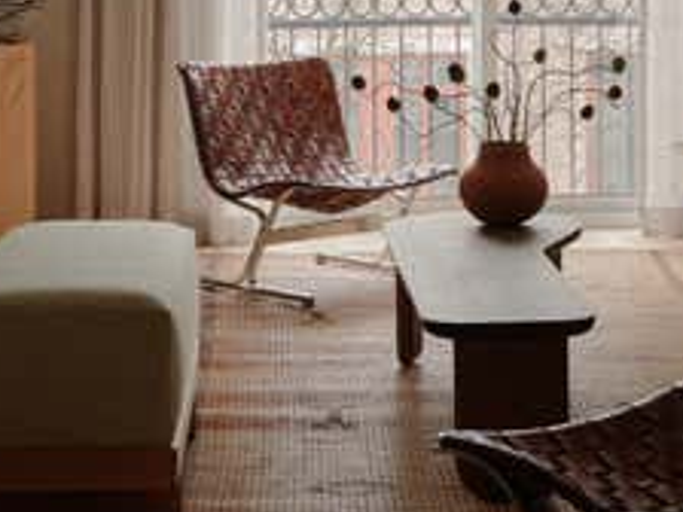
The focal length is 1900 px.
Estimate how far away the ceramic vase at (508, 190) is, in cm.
507.0
